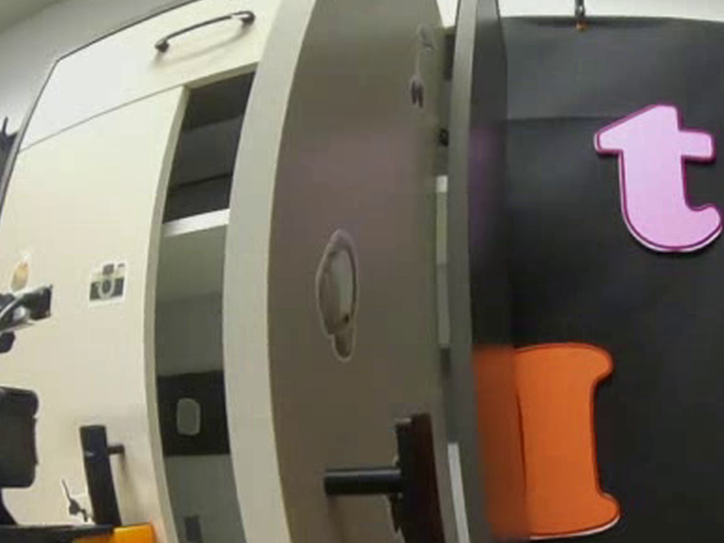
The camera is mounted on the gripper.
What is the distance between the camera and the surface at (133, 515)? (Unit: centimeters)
approx. 37.7 cm
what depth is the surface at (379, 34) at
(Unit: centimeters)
approx. 27.9 cm
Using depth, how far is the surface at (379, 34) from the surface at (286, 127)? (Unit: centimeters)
approx. 13.0 cm
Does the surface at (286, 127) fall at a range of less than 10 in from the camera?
yes
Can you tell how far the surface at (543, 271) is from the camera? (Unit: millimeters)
approx. 788 mm
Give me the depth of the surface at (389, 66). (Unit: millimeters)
approx. 300 mm
